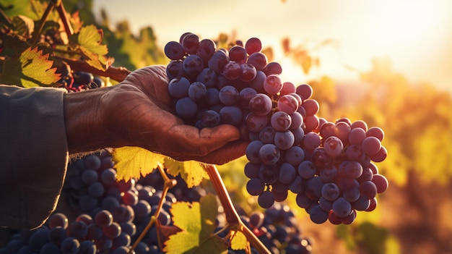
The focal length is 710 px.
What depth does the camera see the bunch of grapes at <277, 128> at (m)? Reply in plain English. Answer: 0.652 meters, roughly.
